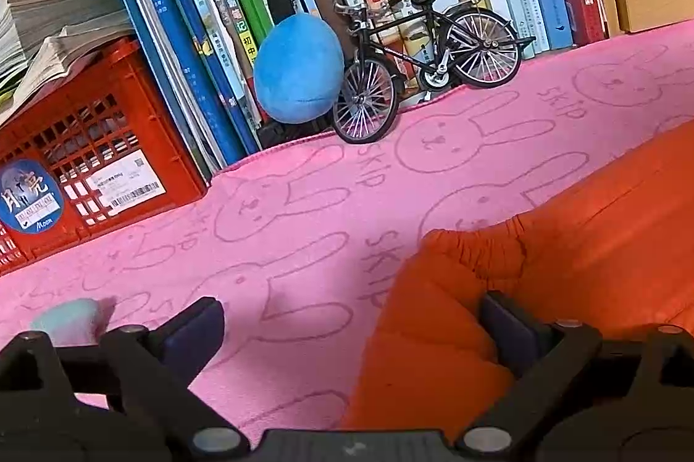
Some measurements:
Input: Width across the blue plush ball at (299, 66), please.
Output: 0.060 m
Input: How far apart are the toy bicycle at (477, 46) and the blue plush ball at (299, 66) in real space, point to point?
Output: 0.138 m
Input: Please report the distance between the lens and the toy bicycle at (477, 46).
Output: 0.331 m
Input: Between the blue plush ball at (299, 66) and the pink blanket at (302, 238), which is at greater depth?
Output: the blue plush ball
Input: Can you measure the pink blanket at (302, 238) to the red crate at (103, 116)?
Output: 0.200 m
